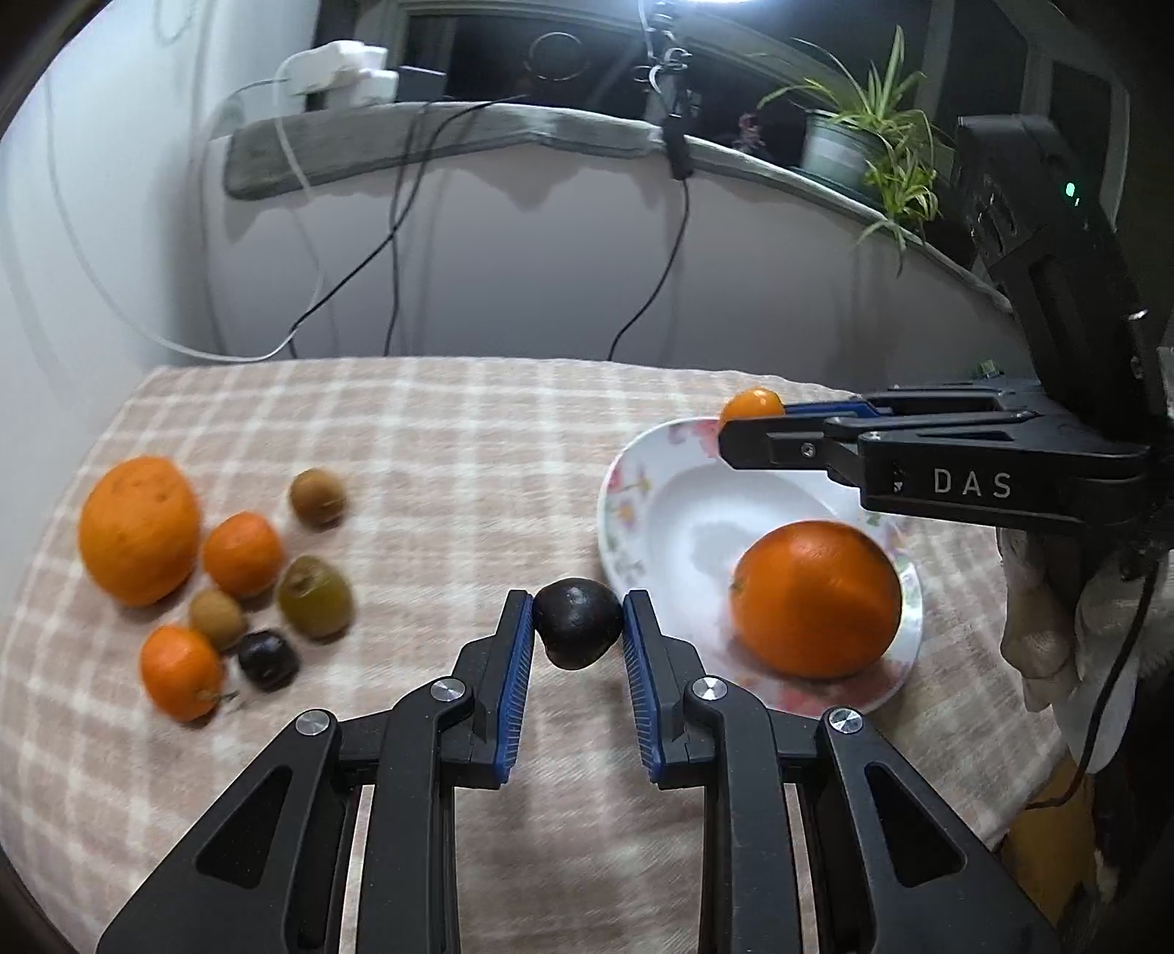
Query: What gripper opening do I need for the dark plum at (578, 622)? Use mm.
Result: 23
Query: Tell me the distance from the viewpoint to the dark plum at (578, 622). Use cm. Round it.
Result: 11
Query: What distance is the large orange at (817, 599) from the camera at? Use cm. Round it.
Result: 14
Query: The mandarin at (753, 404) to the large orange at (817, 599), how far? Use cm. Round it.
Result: 8
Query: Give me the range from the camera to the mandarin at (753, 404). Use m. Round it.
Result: 0.16
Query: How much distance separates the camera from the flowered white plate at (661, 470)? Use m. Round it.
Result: 0.23
